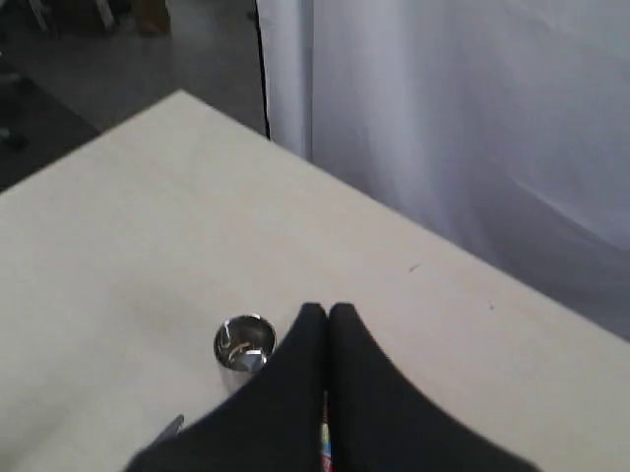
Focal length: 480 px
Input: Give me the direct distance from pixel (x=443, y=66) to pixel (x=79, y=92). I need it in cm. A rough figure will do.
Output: 207 cm
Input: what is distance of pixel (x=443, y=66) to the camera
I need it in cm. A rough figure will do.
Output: 81 cm
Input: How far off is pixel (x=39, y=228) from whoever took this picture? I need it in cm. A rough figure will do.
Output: 73 cm
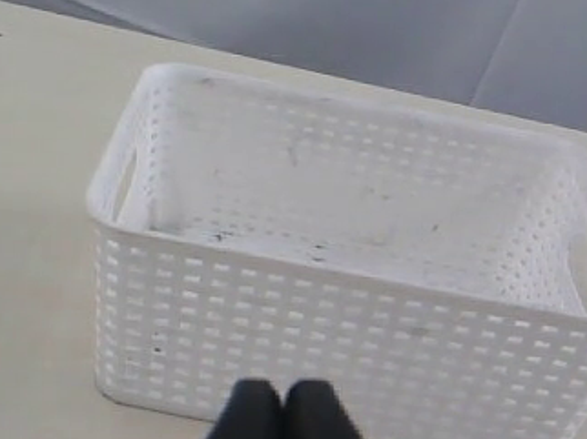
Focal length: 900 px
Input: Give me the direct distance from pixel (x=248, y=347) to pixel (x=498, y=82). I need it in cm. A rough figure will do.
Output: 61 cm
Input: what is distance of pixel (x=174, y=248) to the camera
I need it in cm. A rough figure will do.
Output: 31 cm
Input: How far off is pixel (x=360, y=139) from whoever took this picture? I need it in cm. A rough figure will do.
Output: 45 cm
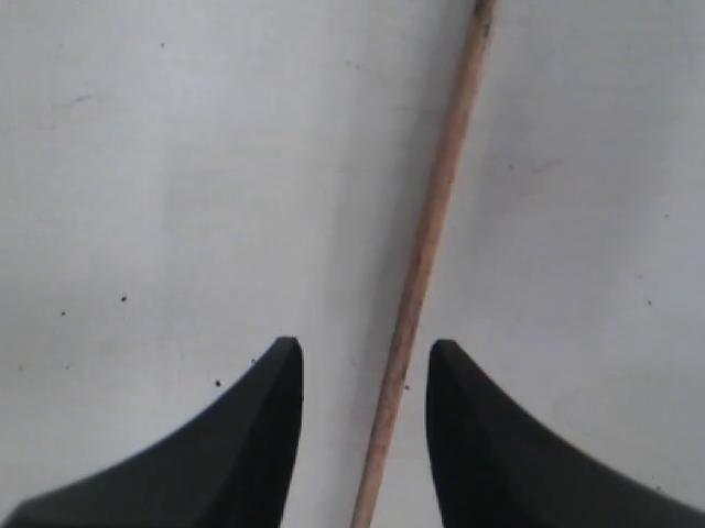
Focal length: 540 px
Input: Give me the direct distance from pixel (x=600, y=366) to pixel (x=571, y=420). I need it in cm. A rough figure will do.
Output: 2 cm
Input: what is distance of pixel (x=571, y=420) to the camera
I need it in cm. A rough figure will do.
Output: 17 cm
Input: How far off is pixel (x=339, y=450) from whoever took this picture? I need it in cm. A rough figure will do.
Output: 17 cm
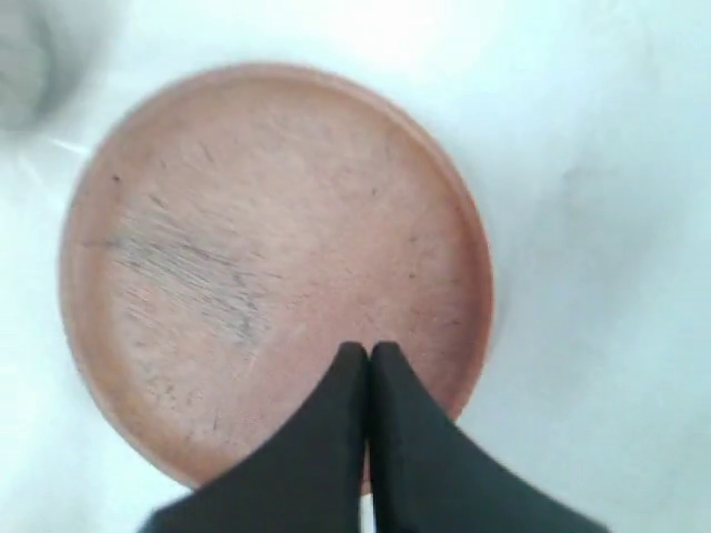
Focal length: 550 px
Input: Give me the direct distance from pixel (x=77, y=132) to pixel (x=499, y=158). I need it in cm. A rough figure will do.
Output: 15 cm
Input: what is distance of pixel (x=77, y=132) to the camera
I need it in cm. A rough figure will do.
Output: 20 cm
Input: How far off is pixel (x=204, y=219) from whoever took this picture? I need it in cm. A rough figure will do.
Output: 19 cm
